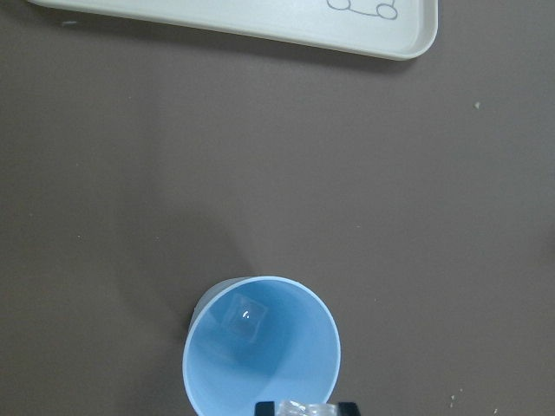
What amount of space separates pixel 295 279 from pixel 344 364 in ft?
0.237

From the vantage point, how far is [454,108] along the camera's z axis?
0.330 meters

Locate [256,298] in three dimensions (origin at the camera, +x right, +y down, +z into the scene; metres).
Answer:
(-0.014, 0.057, 0.262)

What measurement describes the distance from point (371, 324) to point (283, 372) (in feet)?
0.302

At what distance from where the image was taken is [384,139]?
0.310m

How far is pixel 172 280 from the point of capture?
258 millimetres

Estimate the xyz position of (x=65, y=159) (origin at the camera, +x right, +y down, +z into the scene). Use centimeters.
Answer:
(-12.9, -3.1, 24.5)

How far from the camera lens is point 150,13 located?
0.261 meters

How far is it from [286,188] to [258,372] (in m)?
0.122

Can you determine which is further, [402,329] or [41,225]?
[402,329]

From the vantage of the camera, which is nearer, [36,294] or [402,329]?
[36,294]

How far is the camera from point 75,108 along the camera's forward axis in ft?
0.813

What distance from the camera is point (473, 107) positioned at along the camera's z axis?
0.337 m

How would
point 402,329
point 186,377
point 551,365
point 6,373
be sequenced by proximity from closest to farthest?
1. point 186,377
2. point 6,373
3. point 402,329
4. point 551,365

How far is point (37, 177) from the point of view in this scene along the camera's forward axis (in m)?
0.240

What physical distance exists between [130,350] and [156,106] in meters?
0.155

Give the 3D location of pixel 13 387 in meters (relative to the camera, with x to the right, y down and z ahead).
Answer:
(-0.152, 0.102, 0.230)

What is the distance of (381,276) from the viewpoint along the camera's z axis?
30.2 cm

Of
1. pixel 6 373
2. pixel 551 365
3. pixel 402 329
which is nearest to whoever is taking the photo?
pixel 6 373

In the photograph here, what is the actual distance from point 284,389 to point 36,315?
15.0 centimetres

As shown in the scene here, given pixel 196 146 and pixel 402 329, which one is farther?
pixel 402 329

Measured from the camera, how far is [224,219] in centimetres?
27.0

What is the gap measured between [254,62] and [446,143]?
0.166 metres
